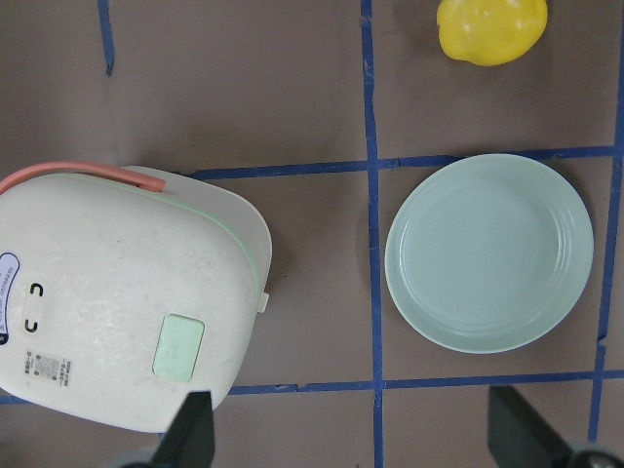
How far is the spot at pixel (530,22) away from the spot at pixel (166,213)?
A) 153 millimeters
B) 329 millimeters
B
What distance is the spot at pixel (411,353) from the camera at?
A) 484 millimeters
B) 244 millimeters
A
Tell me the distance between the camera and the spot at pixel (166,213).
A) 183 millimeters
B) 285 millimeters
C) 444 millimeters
B
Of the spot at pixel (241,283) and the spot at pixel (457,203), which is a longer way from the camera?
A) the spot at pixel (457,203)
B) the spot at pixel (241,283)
A
